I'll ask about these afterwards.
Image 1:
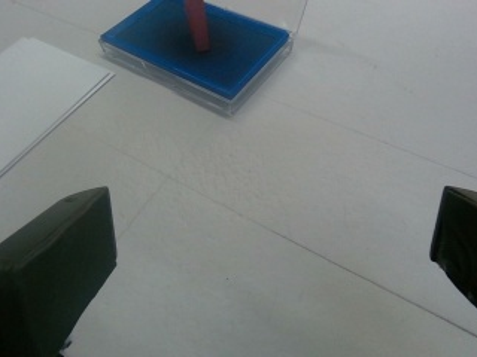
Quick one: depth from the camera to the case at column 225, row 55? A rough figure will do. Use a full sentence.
The case at column 225, row 55 is at a depth of 25 cm.
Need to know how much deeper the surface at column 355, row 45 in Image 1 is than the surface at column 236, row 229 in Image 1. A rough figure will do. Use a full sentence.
The front-to-back separation from the surface at column 236, row 229 in Image 1 back to the surface at column 355, row 45 in Image 1 is 8 cm.
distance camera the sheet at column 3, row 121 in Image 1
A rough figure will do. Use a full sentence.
Along the camera's viewing axis, the sheet at column 3, row 121 in Image 1 is 24 cm out.
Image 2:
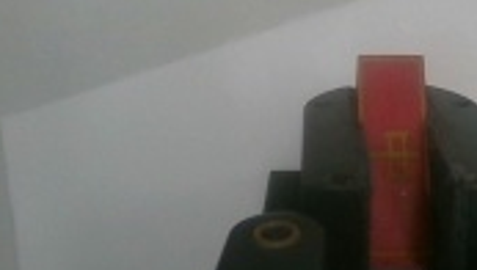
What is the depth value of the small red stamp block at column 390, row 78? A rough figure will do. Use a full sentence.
The depth at the small red stamp block at column 390, row 78 is 10 cm.
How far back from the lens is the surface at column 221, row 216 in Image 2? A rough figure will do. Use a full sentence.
The camera sees the surface at column 221, row 216 in Image 2 at a depth of 13 cm.
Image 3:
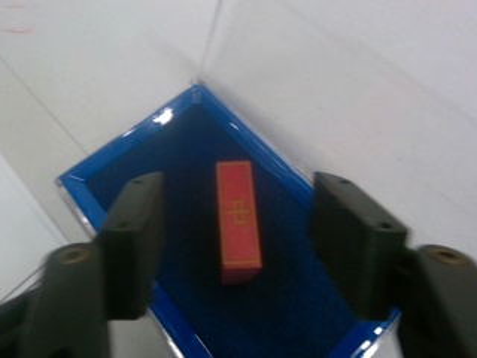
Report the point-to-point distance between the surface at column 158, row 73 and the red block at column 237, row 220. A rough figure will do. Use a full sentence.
The distance separating the surface at column 158, row 73 and the red block at column 237, row 220 is roughly 13 cm.
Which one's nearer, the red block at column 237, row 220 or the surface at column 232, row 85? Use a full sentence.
Looking at the red block at column 237, row 220 and the surface at column 232, row 85, what sits nearer the lens is the red block at column 237, row 220.
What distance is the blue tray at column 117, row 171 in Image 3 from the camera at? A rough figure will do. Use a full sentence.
The depth of the blue tray at column 117, row 171 in Image 3 is 14 cm.
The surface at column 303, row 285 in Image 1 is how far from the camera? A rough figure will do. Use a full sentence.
The surface at column 303, row 285 in Image 1 lies at roughly 17 cm from the camera.
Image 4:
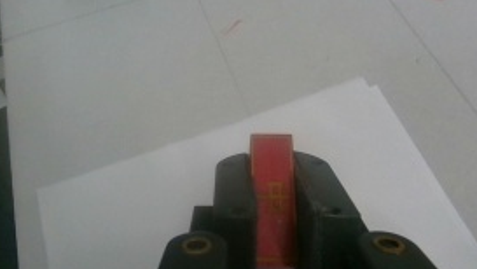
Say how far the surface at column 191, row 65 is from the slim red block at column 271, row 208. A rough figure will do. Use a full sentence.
As the crow flies, the surface at column 191, row 65 to the slim red block at column 271, row 208 is 11 cm.
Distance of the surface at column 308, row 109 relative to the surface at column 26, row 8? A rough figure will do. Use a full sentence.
Measured point to point, the surface at column 26, row 8 and the surface at column 308, row 109 are 17 cm apart.
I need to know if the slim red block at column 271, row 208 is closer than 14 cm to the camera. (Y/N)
Y
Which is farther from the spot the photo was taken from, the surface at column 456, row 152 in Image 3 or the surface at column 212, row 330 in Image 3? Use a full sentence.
Of the pair the surface at column 456, row 152 in Image 3 and the surface at column 212, row 330 in Image 3, the one farther out is the surface at column 456, row 152 in Image 3.
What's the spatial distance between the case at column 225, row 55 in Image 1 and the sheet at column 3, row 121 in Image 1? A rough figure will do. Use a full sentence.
As the crow flies, the case at column 225, row 55 in Image 1 to the sheet at column 3, row 121 in Image 1 is 17 cm.
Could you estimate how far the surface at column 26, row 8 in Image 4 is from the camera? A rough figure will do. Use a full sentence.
Seen from the camera, the surface at column 26, row 8 in Image 4 lies at a depth of 22 cm.
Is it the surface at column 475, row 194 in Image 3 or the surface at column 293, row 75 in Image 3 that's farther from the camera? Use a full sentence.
Of the pair the surface at column 475, row 194 in Image 3 and the surface at column 293, row 75 in Image 3, the one farther out is the surface at column 293, row 75 in Image 3.
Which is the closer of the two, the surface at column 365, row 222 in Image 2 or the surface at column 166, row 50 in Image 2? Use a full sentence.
Comparing how far the surface at column 365, row 222 in Image 2 and the surface at column 166, row 50 in Image 2 are from the camera, the nearer is the surface at column 365, row 222 in Image 2.
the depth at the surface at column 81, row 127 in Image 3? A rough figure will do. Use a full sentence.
Along the camera's viewing axis, the surface at column 81, row 127 in Image 3 is 17 cm out.
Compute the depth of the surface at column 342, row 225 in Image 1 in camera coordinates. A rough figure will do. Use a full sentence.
Measured from the camera, the surface at column 342, row 225 in Image 1 is 19 cm away.
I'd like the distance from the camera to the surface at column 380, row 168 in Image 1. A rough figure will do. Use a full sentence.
The z-distance from the camera to the surface at column 380, row 168 in Image 1 is 20 cm.
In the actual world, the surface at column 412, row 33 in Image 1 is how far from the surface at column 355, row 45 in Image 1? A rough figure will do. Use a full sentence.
The surface at column 355, row 45 in Image 1 lies at a distance from the surface at column 412, row 33 in Image 1 of about 5 cm.
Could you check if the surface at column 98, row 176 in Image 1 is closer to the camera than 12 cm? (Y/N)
N
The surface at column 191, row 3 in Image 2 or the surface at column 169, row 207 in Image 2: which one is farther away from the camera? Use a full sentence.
Of the surface at column 191, row 3 in Image 2 and the surface at column 169, row 207 in Image 2, the one with the larger depth is the surface at column 191, row 3 in Image 2.
